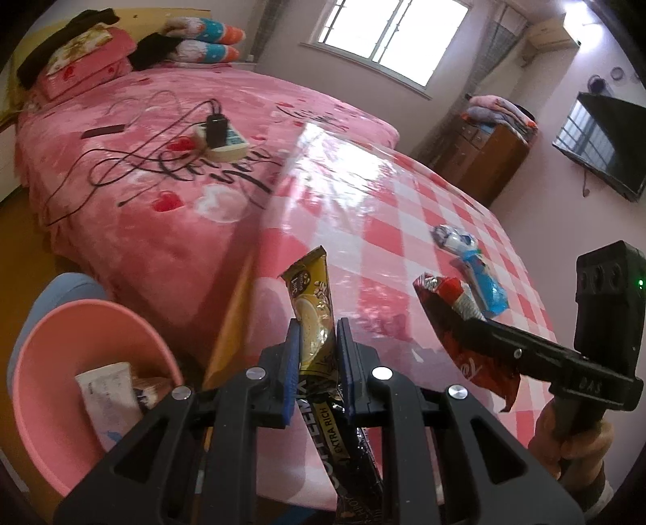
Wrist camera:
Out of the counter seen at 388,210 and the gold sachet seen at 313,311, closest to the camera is the gold sachet.
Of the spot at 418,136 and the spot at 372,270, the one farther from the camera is the spot at 418,136.
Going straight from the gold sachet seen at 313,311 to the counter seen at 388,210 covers 10.5 in.
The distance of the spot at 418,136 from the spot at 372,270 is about 104.3 in.
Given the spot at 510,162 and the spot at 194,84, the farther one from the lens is the spot at 510,162.
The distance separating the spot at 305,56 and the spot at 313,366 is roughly 118.9 in.
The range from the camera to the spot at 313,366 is 4.0 in.
